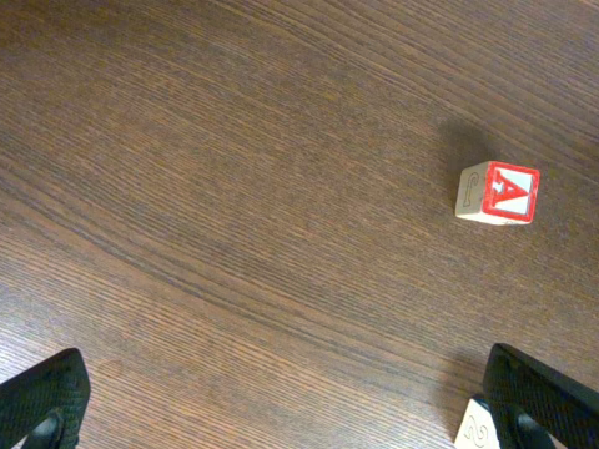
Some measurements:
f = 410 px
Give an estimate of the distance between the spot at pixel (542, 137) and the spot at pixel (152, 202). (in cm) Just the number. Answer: 24.3
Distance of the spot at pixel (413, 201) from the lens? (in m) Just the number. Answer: 0.248
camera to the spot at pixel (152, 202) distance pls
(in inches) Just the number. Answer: 9.2
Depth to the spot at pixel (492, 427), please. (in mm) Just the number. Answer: 229
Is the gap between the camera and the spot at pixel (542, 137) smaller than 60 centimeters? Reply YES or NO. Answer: YES
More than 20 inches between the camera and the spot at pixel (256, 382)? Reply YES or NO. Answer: NO
